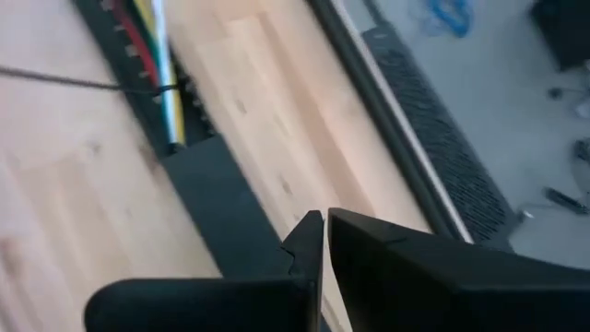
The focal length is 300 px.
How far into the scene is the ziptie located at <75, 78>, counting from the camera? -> about 25.6cm
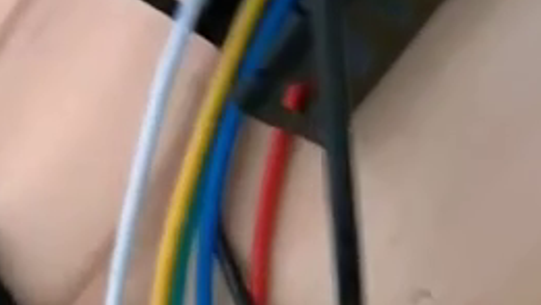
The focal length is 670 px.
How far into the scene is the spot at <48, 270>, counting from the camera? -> about 21.5cm
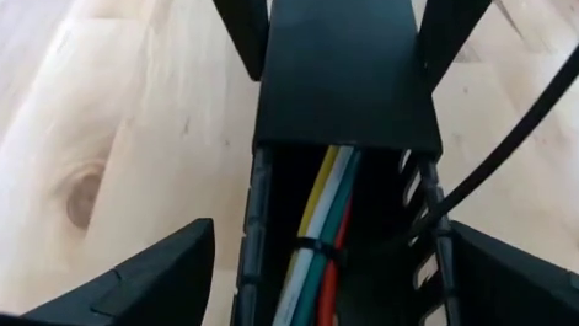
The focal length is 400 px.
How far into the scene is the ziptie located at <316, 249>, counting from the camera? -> about 10.4cm
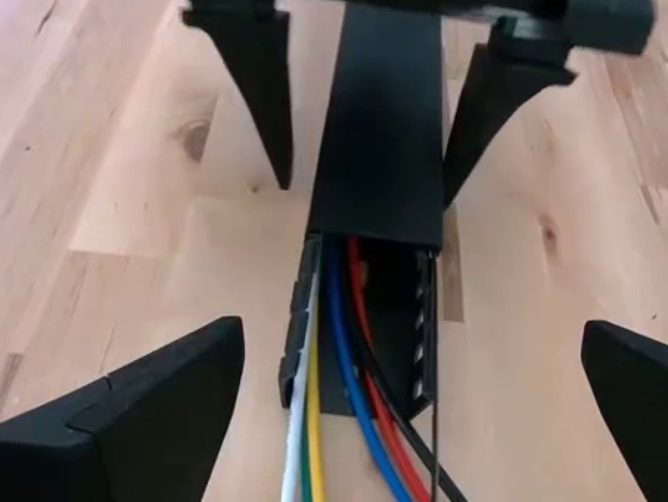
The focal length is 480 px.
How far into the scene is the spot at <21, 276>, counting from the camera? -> about 20.6cm
